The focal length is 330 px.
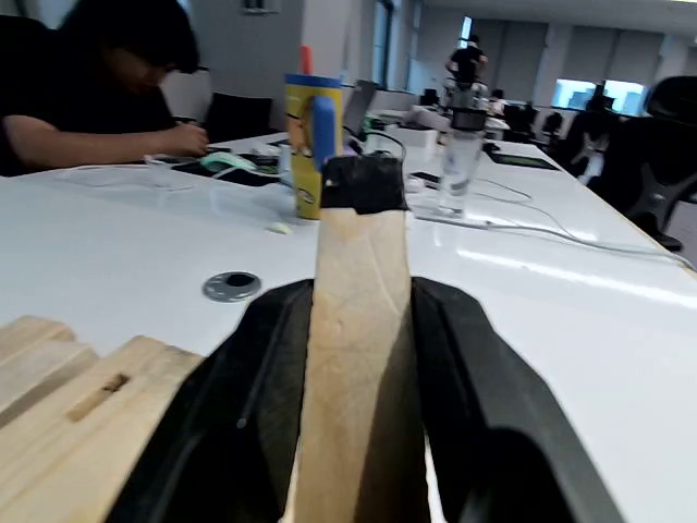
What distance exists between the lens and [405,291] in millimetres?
85

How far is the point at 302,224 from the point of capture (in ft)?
1.748

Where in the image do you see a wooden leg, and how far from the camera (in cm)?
(355, 360), 7.8 cm

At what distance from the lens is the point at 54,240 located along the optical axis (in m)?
0.399

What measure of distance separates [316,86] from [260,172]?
36.3 cm

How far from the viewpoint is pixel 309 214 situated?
557 millimetres

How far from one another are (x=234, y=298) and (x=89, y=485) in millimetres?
192

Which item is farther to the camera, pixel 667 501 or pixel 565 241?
pixel 565 241

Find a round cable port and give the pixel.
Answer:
(232, 286)

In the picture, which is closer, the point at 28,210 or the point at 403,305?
the point at 403,305

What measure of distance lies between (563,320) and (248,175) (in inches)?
27.07

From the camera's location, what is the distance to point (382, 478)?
0.067 meters

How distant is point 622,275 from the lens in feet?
1.520

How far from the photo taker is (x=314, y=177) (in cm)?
52.2

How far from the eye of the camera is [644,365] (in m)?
0.295

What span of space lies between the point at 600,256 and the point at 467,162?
26.0 cm

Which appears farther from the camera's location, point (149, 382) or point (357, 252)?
point (149, 382)

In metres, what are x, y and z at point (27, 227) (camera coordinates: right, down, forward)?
(-0.420, -0.065, 0.423)

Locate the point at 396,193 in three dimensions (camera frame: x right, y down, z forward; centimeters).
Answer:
(1.4, -2.6, 10.0)
